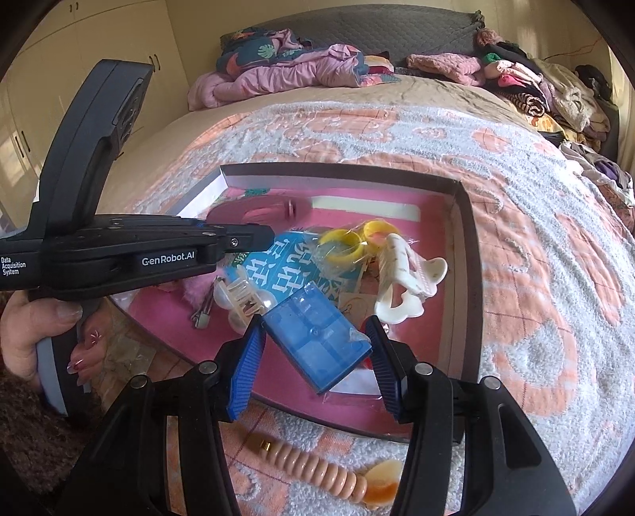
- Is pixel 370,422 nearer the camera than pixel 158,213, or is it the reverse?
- Pixel 370,422.
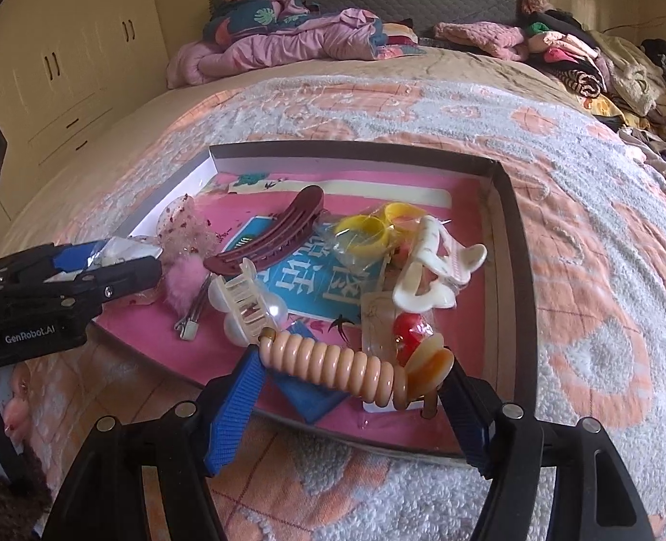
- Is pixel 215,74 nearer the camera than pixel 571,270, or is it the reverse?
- Pixel 571,270.
